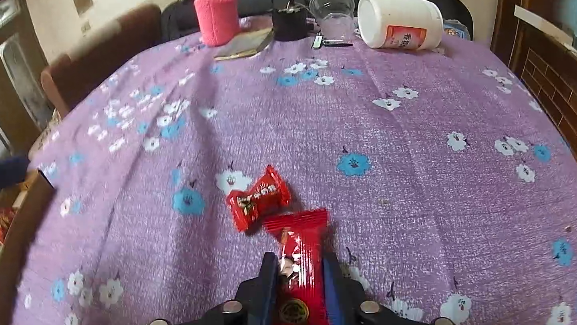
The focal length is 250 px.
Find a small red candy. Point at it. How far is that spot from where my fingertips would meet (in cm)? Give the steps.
Where the fingertips would meet: at (299, 263), depth ≈ 12.9 cm
Small red candy: at (258, 198), depth ≈ 14.5 cm
Ahead = object depth − fingertip depth = 14.5 − 12.9 = 1.6 cm
Right of the fingertips ≈ -2.4 cm
Down from the fingertips ≈ -3.5 cm
Distance = √(ahead² + right² + down²) = √(1.6² + (-2.4)² + (-3.5)²) = 4.5 cm
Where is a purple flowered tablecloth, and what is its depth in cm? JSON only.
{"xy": [380, 159], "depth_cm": 17.1}
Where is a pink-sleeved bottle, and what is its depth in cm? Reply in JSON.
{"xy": [215, 9], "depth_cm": 33.7}
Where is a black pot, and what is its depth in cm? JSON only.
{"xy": [287, 23], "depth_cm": 33.8}
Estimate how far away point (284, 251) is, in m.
0.121
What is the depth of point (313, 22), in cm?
36.0
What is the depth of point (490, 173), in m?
0.147
